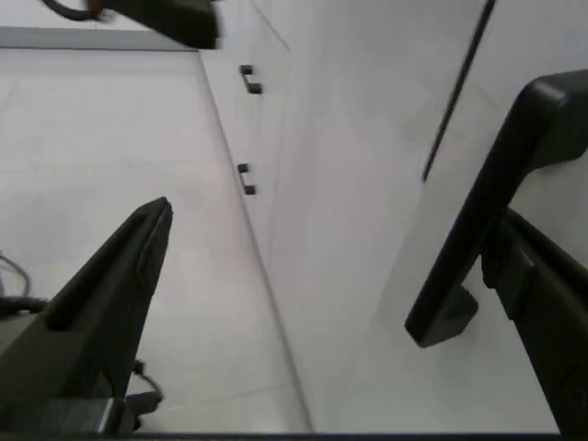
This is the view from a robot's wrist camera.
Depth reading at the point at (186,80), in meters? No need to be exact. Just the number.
1.6
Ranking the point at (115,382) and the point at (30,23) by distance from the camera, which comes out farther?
point at (30,23)
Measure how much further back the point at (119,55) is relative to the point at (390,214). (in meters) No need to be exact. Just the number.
1.5
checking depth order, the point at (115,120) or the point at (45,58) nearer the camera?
point at (115,120)
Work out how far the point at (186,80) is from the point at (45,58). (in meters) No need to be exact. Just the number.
0.7
